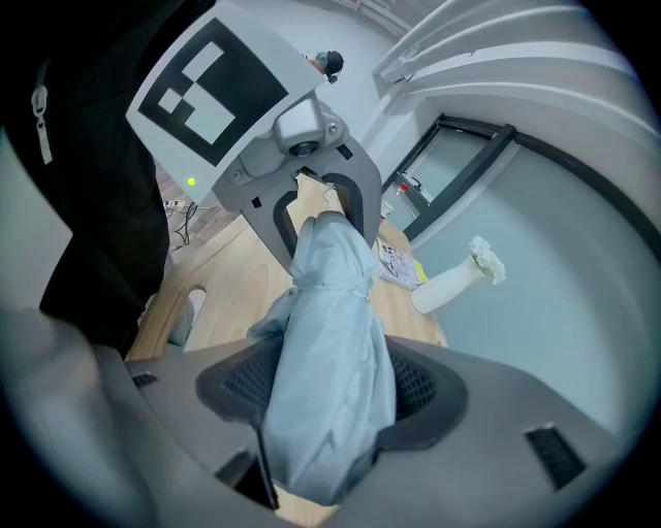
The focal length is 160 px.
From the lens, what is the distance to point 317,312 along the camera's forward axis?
0.332 ft

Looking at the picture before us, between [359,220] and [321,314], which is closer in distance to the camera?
[321,314]

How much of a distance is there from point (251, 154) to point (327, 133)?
0.049m

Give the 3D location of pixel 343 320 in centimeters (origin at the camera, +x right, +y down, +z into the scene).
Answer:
(0.7, 4.0, 9.8)

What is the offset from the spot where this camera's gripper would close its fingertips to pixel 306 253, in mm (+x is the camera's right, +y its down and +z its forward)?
(-16, -59, 29)

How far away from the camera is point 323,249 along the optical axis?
0.133 meters

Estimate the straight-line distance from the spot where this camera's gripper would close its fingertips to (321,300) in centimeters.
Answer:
2.5

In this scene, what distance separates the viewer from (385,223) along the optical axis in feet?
2.563

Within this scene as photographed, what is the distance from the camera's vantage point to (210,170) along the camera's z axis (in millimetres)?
62

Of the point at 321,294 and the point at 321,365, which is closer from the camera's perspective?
the point at 321,365

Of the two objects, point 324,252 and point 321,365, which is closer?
point 321,365

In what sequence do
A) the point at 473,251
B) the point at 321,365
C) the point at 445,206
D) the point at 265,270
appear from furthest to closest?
the point at 445,206
the point at 473,251
the point at 265,270
the point at 321,365

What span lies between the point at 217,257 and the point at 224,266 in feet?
0.082

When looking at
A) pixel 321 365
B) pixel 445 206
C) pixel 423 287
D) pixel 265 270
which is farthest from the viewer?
pixel 445 206

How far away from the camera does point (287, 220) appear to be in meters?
0.127

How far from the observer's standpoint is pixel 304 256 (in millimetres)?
135

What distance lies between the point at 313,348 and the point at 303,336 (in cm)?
1.2

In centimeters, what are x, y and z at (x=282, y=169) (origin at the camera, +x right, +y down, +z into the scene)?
(-3.4, -6.1, 9.4)

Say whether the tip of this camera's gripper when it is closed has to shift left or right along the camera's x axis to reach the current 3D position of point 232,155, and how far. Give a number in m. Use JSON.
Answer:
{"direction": "left", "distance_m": 0.043}

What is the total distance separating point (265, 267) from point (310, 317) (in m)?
0.231

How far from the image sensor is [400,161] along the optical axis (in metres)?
1.500

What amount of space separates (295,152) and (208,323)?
0.254 m

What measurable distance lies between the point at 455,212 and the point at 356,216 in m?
1.142

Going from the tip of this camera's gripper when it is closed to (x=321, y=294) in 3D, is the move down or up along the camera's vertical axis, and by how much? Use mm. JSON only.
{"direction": "up", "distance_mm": 28}

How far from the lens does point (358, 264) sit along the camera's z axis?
0.133 m

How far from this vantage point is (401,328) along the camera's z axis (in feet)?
1.264

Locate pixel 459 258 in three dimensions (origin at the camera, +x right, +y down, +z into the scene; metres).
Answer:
(0.770, -0.010, 0.794)
